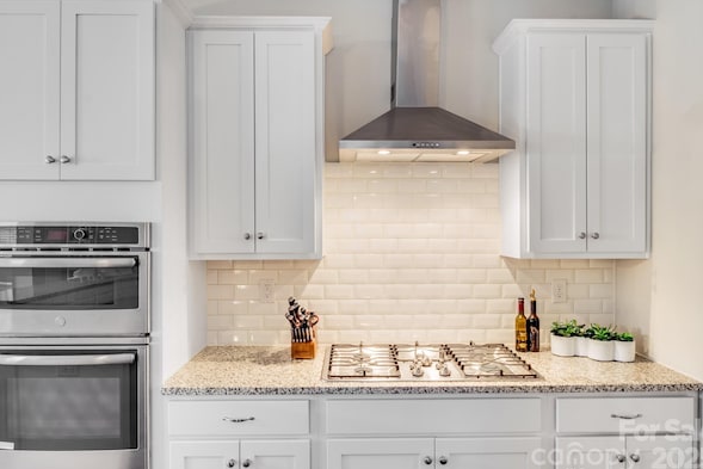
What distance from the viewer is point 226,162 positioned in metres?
2.43

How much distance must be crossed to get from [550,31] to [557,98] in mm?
311

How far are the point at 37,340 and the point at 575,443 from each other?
219cm

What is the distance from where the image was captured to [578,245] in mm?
2426

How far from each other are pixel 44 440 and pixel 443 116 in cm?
216

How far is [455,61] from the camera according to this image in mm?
2780

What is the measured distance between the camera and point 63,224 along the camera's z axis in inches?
82.4

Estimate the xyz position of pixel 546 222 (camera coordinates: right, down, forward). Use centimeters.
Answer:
(91, -6, 243)

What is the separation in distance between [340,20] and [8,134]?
5.33ft

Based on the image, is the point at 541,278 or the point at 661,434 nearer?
the point at 661,434

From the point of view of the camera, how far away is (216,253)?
8.03 feet

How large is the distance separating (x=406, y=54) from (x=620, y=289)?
164 cm

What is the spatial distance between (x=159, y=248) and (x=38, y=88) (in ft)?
2.62

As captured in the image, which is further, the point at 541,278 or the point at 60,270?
the point at 541,278

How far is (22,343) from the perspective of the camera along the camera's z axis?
6.90 ft

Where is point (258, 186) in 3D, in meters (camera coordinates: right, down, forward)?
(-0.43, -0.22, 2.42)

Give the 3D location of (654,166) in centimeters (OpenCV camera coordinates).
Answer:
(140, -32, 241)

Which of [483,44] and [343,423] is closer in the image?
[343,423]

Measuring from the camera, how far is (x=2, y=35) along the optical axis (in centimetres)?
212

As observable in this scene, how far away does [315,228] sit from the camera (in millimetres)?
2425

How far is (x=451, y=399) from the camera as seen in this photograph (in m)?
2.10
